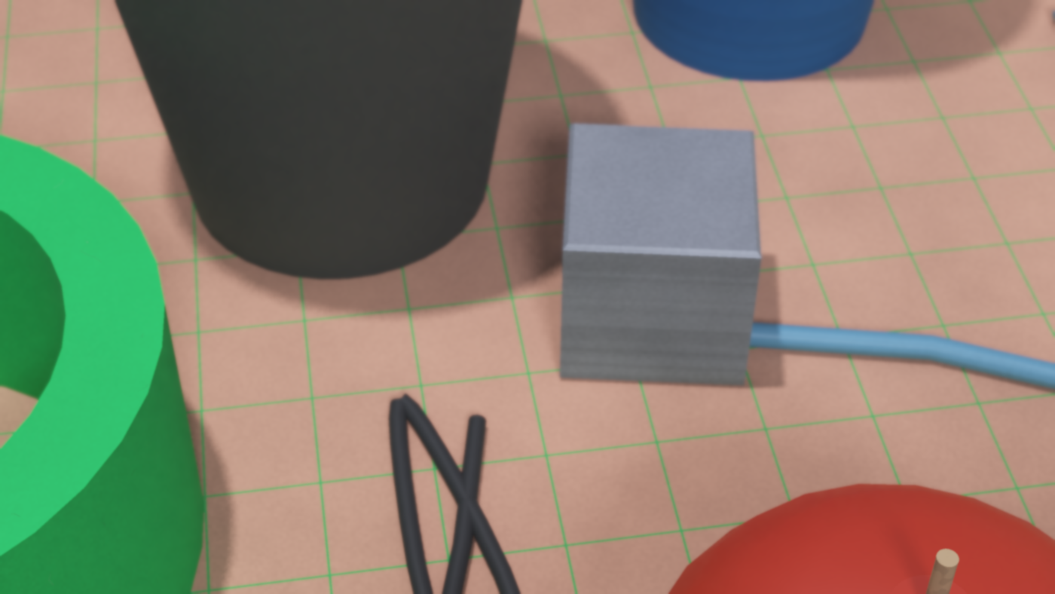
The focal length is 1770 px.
- How far is the cube near [659, 254] from me, looking through this camera? A rough figure will do.
- 30 centimetres.
- i need the depth for the spot at pixel [940, 495]
A rough figure will do.
- 23 centimetres.
- Tell me the distance from the viewpoint to the spot at pixel [1011, 154]. A rough figure will do.
- 36 centimetres.
- Can you tell me whether the spot at pixel [32, 589] or the spot at pixel [665, 191] is closer to the camera?
- The spot at pixel [32, 589].
